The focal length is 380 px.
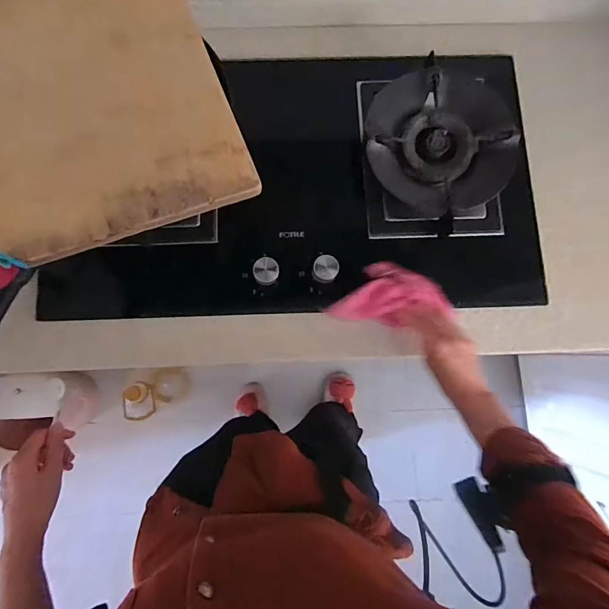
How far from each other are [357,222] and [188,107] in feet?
0.99

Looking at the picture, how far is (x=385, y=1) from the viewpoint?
0.63 m

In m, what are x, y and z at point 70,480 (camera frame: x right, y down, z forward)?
(-0.703, 0.524, 1.105)

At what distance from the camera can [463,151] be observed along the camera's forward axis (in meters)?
0.60

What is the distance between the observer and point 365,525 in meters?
0.44

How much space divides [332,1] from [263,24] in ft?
0.40

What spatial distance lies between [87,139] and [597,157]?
2.481ft

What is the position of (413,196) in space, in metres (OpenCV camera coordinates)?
(0.166, -0.169, 0.591)

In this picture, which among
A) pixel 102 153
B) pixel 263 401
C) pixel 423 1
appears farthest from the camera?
pixel 263 401

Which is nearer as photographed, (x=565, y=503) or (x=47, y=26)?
(x=565, y=503)

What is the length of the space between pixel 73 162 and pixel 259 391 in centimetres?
103.2

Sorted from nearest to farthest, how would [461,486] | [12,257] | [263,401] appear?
[12,257] < [461,486] < [263,401]

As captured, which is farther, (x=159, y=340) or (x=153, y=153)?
(x=159, y=340)

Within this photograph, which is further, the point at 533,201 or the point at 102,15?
the point at 533,201

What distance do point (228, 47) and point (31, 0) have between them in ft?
0.95

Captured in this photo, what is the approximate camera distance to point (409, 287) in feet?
1.88

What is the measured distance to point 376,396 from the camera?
145.5 cm

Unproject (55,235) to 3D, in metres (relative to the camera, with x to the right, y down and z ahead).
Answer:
(-0.264, -0.074, 0.379)

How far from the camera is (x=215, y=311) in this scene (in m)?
0.59

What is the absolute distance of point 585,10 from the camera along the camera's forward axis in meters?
0.66

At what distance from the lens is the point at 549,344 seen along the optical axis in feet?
2.16

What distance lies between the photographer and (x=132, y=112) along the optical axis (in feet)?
1.44

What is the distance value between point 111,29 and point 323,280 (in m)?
0.43
